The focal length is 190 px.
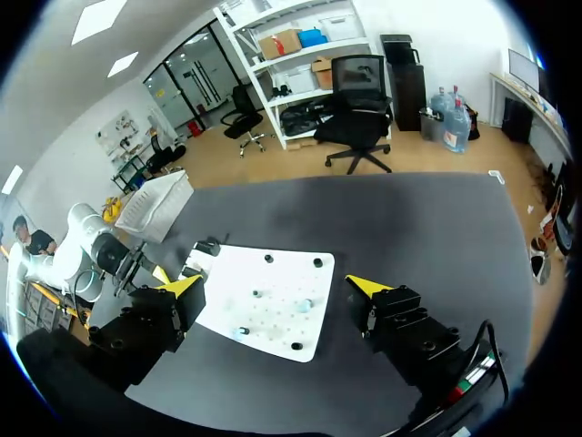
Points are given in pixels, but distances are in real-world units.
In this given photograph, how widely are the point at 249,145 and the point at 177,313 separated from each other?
270.3cm

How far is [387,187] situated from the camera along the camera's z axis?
1.039 feet

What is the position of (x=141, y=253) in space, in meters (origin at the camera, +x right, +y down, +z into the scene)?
(-0.274, 0.082, 0.302)

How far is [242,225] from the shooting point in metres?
0.39

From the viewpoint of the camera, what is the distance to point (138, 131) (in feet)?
11.11

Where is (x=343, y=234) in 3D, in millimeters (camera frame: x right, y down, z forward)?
(99, 35, 292)

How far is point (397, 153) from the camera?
1398 millimetres

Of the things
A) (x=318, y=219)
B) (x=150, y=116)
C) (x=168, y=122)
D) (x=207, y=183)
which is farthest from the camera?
(x=168, y=122)

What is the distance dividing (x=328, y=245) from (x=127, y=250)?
0.38 metres

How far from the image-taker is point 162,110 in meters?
3.89

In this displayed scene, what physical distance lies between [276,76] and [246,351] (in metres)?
2.28

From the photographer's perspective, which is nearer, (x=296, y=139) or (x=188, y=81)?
(x=296, y=139)

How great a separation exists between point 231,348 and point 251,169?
198.3cm

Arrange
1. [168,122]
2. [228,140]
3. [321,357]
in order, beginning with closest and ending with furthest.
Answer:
[321,357]
[228,140]
[168,122]

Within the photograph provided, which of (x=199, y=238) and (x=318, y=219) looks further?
(x=199, y=238)

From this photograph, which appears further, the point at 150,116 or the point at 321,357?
the point at 150,116

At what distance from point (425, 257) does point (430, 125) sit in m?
1.79

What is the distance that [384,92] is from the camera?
1.06m

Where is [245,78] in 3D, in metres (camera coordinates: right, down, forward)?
(-0.705, -2.663, 3.135)

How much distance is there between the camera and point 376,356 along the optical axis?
0.521 feet

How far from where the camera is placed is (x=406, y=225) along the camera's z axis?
0.25 metres

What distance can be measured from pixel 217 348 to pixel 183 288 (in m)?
0.23

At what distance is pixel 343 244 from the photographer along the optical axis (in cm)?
28.0
